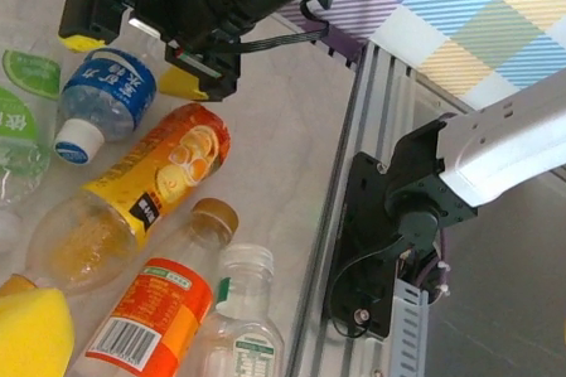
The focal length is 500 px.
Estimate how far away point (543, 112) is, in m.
0.353
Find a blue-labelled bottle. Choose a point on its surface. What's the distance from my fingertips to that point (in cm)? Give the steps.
Where the fingertips would meet: at (318, 315), depth ~ 9.3 cm
Blue-labelled bottle: at (107, 95), depth ~ 37.4 cm
Ahead = object depth - fingertip depth = 37.4 - 9.3 = 28.1 cm
Right of the fingertips ~ -15.7 cm
Down from the fingertips ~ -6.0 cm
Straight-line distance = sqrt(ahead**2 + right**2 + down**2) = sqrt(28.1**2 + (-15.7)**2 + (-6.0)**2) = 32.7 cm
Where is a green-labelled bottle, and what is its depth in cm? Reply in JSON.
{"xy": [1, 114], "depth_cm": 32.8}
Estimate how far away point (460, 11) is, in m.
0.669
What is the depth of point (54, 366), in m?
0.088
